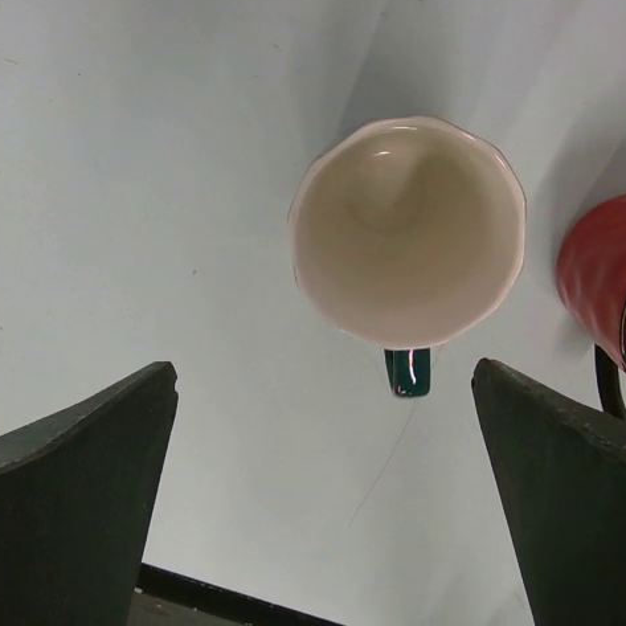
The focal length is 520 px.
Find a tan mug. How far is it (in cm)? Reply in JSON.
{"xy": [408, 215], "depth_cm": 27.9}
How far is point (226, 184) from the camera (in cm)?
28.5
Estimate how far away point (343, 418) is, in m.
0.336
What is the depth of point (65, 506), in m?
0.088
